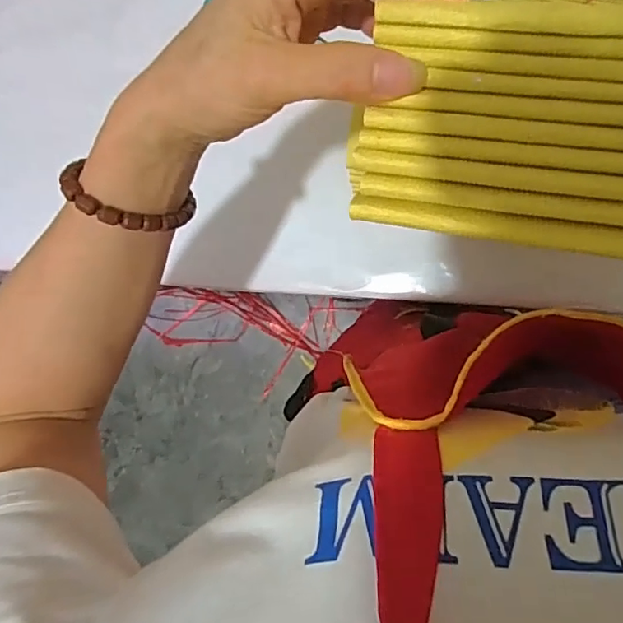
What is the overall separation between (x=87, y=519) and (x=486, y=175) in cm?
21.4

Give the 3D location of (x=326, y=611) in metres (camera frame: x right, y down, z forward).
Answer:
(0.006, 0.092, 0.183)

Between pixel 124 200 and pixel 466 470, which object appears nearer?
pixel 466 470

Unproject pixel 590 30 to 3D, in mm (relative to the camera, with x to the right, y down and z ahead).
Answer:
(95, -96, 166)

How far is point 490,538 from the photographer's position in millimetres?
189

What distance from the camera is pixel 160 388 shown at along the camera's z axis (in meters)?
1.48

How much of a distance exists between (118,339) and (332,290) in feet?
0.83

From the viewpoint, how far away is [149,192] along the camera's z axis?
24.0 cm

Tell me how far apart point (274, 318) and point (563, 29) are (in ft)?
4.09

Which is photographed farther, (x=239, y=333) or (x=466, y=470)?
(x=239, y=333)

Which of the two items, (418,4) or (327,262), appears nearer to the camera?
(418,4)

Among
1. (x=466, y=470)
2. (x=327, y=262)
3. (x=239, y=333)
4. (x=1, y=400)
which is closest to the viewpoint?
(x=466, y=470)

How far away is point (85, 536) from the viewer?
0.778ft

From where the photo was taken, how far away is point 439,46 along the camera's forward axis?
0.602 feet

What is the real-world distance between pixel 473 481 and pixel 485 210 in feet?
0.33

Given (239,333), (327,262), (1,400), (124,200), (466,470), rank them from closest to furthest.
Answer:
(466,470) < (124,200) < (1,400) < (327,262) < (239,333)

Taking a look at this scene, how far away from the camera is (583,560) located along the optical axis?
180 millimetres

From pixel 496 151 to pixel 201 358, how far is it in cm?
133.8

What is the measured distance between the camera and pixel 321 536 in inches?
7.88

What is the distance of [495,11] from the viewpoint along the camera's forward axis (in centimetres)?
17.1

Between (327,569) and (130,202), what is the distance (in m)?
0.16

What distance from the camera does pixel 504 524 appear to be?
0.19 m

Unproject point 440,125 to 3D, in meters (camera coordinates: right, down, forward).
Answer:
(0.048, -0.069, 0.190)
